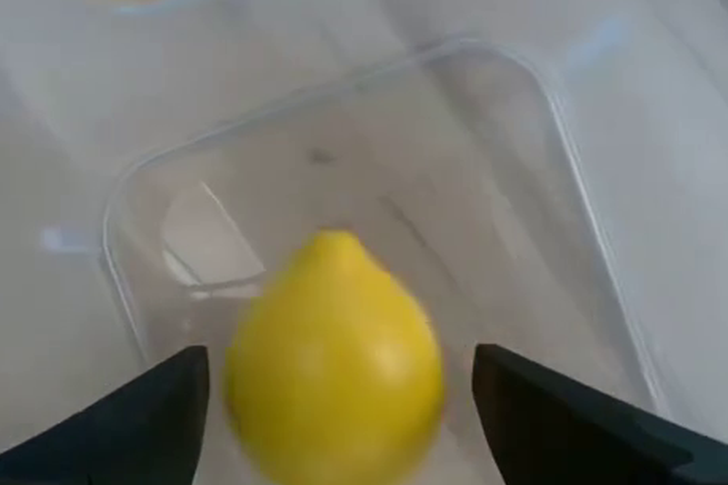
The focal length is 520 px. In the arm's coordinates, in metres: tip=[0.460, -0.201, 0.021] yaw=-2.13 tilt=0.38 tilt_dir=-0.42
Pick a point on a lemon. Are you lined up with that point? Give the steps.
Lemon: at (335, 378)
Spot straight below the gripper: (346, 367)
Gap right in the picture ≈ -0.003 m
Gap up in the picture ≈ -0.001 m
Picture right, in the arm's axes = (cos(yaw), sin(yaw)) = (cos(-2.13), sin(-2.13)) = (-0.531, -0.848)
Picture up, in the arm's axes = (-sin(yaw), cos(yaw)) = (0.848, -0.531)
Move = gap right · picture right + gap up · picture up = -0.003 · (-0.531, -0.848) + (-0.001) · (0.848, -0.531) = (0.001, 0.003) m
Goal = tip + move = (0.460, -0.201) + (0.001, 0.003) = (0.461, -0.198) m
Length of the move = √(0.001² + 0.003²) = 0.003 m
Lined up (within 0.02 m)? 0.003 < 0.02, so yes
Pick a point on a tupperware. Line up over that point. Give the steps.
Tupperware: at (495, 200)
Spot straight below the gripper: (346, 367)
Gap right in the picture ≈ 0.038 m
Gap up in the picture ≈ 0.039 m
Picture right, in the arm's axes = (cos(yaw), sin(yaw)) = (cos(-2.13), sin(-2.13)) = (-0.531, -0.848)
Picture up, in the arm's axes = (-sin(yaw), cos(yaw)) = (0.848, -0.531)
Move = gap right · picture right + gap up · picture up = 0.038 · (-0.531, -0.848) + 0.039 · (0.848, -0.531) = (0.013, -0.053) m
Goal = tip + move = (0.460, -0.201) + (0.013, -0.053) = (0.473, -0.254) m
Length of the move = √(0.013² + (-0.053)²) = 0.055 m
Lined up before moving (within 0.02 m)? 0.055 ≥ 0.02, so no
